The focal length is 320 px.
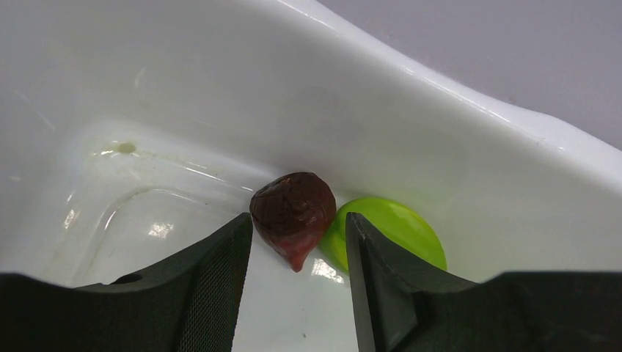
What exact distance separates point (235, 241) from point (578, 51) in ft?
1.154

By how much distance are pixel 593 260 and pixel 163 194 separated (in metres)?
0.236

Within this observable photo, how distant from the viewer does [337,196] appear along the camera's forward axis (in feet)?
0.704

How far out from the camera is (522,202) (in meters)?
0.155

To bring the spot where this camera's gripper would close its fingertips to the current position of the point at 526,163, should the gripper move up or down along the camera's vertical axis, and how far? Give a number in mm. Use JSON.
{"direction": "up", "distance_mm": 25}

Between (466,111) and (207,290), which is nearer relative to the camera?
(207,290)

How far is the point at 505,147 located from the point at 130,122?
0.677ft

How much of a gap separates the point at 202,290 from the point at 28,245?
6.10 inches

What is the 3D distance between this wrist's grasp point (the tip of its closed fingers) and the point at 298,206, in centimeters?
2.9

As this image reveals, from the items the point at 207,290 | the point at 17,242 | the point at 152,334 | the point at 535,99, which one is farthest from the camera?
the point at 535,99

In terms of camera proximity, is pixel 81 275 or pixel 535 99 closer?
pixel 81 275

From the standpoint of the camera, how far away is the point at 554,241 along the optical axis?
16.3 centimetres

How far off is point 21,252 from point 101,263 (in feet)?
0.122

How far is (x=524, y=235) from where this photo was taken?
174mm

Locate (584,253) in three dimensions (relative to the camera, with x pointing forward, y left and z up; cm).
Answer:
(15.3, -13.2, -3.6)

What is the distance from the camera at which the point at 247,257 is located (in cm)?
13.6

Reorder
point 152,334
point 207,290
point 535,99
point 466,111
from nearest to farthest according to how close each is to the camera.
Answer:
point 152,334, point 207,290, point 466,111, point 535,99

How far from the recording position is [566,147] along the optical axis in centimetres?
12.3

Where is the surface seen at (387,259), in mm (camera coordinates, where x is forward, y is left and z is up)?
(89, -21, -22)

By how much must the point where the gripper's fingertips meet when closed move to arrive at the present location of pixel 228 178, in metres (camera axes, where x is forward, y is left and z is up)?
(0.064, 0.050, 0.019)

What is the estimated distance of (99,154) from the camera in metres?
0.191

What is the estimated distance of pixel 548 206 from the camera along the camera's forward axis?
0.149 m

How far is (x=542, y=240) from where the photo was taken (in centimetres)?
16.8

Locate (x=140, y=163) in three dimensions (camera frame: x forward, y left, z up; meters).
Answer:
(0.198, 0.109, 0.011)

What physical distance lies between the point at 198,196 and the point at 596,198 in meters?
0.206

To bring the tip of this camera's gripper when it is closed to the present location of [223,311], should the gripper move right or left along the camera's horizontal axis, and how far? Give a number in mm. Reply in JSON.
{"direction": "left", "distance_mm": 21}

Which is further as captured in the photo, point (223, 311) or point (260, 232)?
point (260, 232)
